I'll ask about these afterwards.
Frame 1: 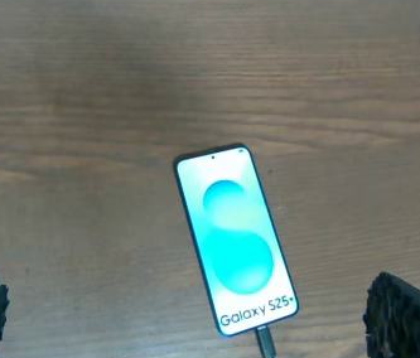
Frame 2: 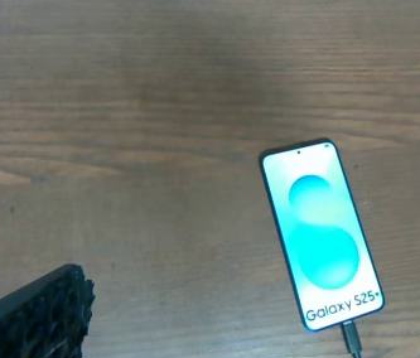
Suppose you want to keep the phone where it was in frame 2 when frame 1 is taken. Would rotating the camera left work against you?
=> no
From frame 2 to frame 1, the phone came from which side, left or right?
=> right
